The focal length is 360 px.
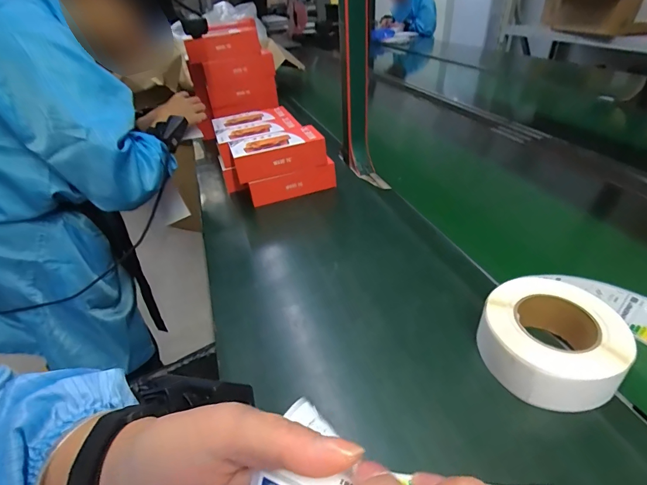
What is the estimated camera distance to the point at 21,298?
0.626m

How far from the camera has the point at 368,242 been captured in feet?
1.973

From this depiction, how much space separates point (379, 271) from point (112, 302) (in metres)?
0.556

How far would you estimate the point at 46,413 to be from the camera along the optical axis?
0.716ft

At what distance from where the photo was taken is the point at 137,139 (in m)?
0.612

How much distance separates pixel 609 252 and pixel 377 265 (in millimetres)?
2316

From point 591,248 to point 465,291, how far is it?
226.1 cm

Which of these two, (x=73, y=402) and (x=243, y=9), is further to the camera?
(x=243, y=9)

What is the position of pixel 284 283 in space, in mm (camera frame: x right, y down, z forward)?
(-58, 61, 545)

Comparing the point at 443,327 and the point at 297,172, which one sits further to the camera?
the point at 297,172

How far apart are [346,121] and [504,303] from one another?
53.6 centimetres

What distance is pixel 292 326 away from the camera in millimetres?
489

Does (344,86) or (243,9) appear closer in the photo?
(344,86)

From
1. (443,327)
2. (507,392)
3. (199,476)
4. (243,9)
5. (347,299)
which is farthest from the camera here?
(243,9)

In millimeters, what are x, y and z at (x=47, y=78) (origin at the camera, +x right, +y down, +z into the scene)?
(-398, -237, 525)

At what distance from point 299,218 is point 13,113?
468 mm

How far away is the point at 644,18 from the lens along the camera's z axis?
72.82 inches

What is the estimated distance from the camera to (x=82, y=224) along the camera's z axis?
67.3 cm

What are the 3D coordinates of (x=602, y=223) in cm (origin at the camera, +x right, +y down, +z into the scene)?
(164.8, -11.2, 214.8)

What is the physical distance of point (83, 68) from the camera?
0.529m

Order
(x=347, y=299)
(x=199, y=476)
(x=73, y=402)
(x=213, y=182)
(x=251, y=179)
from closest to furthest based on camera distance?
(x=199, y=476), (x=73, y=402), (x=347, y=299), (x=251, y=179), (x=213, y=182)

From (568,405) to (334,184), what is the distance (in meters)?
0.548

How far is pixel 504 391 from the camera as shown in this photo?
391 millimetres
